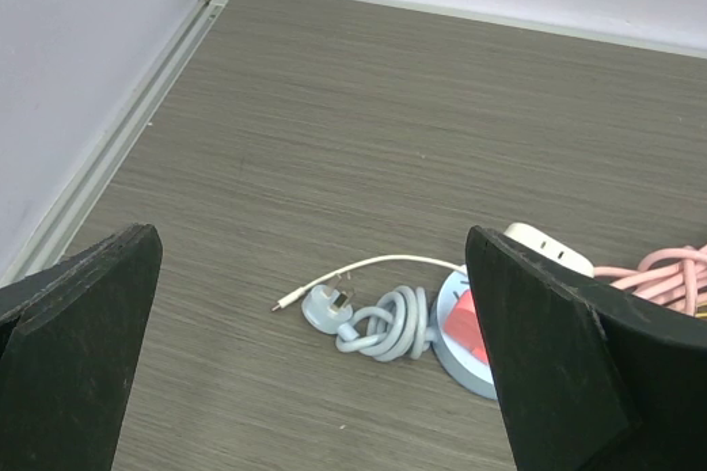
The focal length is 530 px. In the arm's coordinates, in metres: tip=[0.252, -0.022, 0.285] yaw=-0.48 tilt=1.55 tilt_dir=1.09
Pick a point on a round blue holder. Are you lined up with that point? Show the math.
Round blue holder: pixel (452, 350)
Going straight down, the gripper lands at: (321, 450)
Offset right in the picture ≈ 0.091 m
Offset up in the picture ≈ 0.055 m
Picture right, in the arm's axes = (cos(yaw), sin(yaw)) = (cos(-0.48), sin(-0.48)) = (0.887, -0.462)
Picture up, in the arm's axes = (-sin(yaw), cos(yaw)) = (0.462, 0.887)
Move = offset right * picture right + offset up * picture up = 0.091 * (0.887, -0.462) + 0.055 * (0.462, 0.887) = (0.106, 0.007) m
Target = tip + move = (0.252, -0.022) + (0.106, 0.007) = (0.358, -0.015) m
Length of the move = sqrt(0.106^2 + 0.007^2) = 0.106 m
Lined up (within 0.02 m)? 0.106 >= 0.02, so no
